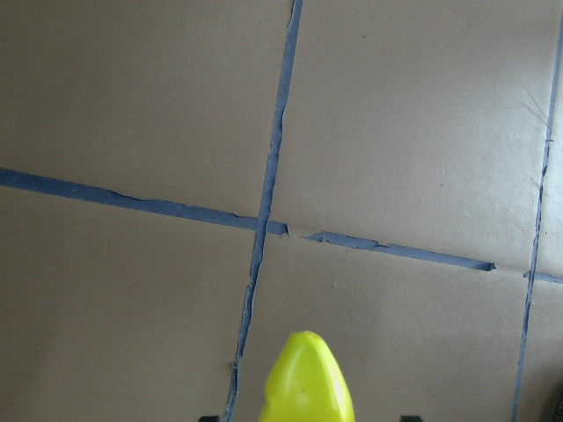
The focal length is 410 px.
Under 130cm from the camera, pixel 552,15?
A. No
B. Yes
B. Yes
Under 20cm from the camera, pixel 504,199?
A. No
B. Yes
A. No
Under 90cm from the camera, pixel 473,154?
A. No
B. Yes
B. Yes
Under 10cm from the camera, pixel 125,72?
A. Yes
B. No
B. No
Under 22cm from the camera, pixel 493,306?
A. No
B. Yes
A. No
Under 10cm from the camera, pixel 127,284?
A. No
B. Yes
A. No
